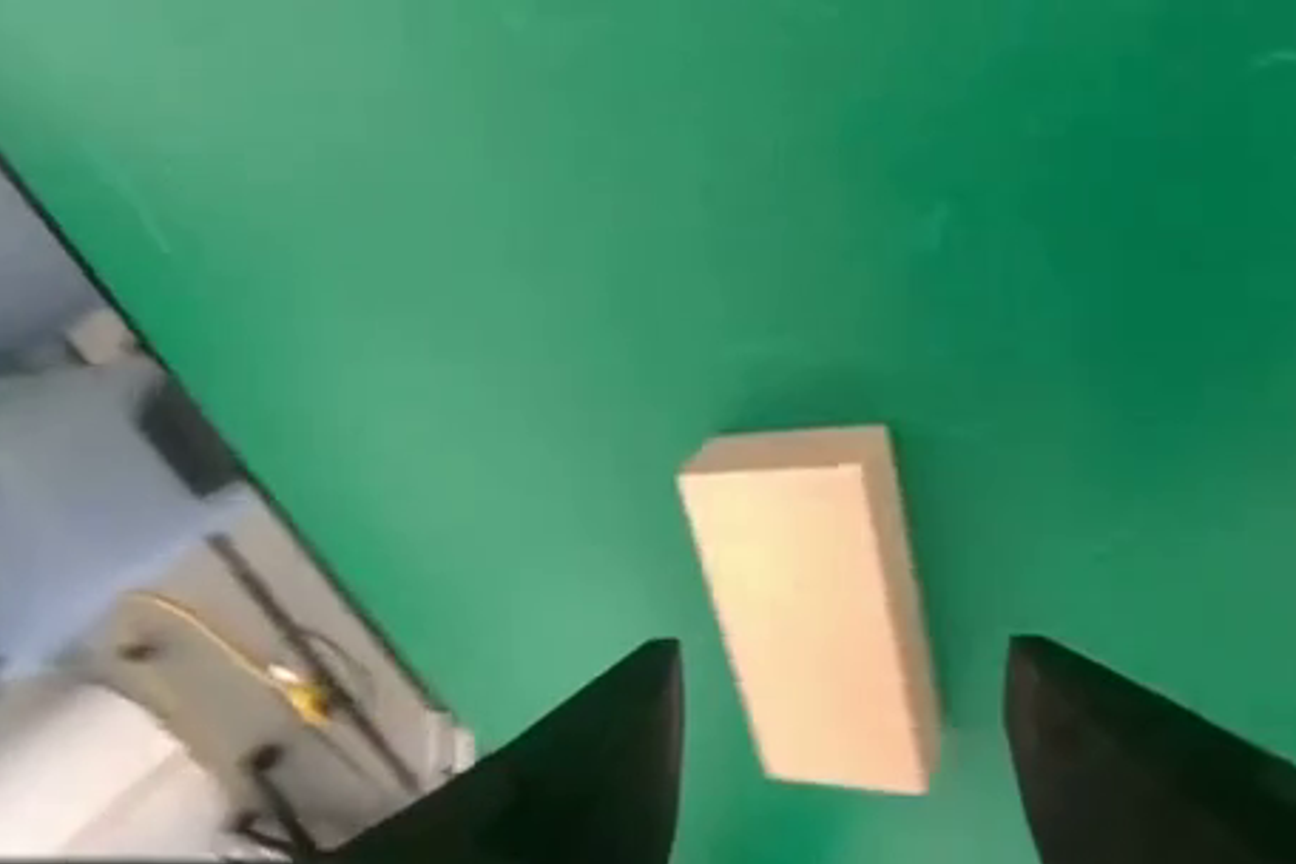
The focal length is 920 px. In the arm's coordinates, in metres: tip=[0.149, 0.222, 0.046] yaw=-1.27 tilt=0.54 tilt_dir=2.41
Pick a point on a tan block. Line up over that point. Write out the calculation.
Tan block: at (811, 603)
Spot straight below the gripper: (950, 485)
Error right in the picture ~ -0.016 m
Error up in the picture ~ -0.020 m
Picture right, in the arm's axes = (cos(yaw), sin(yaw)) = (cos(-1.27), sin(-1.27)) = (0.296, -0.955)
Picture up, in the arm's axes = (-sin(yaw), cos(yaw)) = (0.955, 0.296)
Move = error right * picture right + error up * picture up = -0.016 * (0.296, -0.955) + (-0.020) * (0.955, 0.296) = (-0.024, 0.009) m
Target = tip + move = (0.149, 0.222) + (-0.024, 0.009) = (0.125, 0.231) m
Length of the move = sqrt((-0.024)**2 + 0.009**2) = 0.026 m
Lined up before the move (within 0.02 m)? 0.026 >= 0.02, so no
